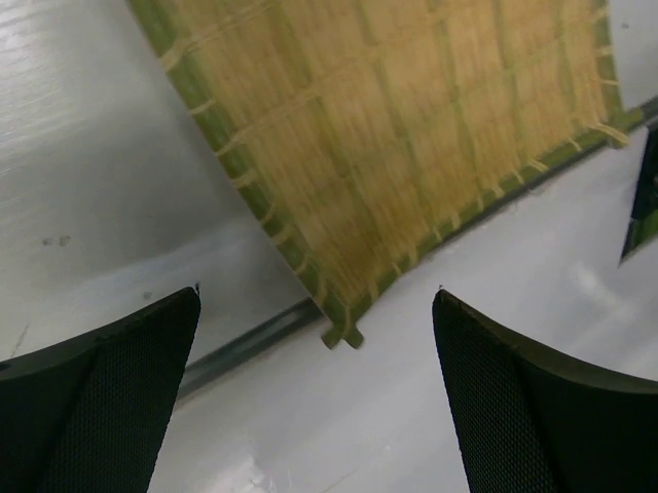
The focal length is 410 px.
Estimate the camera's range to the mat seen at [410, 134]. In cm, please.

around 19.3cm

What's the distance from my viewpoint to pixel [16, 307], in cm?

around 15.0cm

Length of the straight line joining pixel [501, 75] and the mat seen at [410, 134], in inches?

around 2.3in

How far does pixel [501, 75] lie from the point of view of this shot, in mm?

around 202mm

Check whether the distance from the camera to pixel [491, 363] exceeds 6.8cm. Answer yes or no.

yes

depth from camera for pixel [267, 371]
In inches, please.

around 8.6in

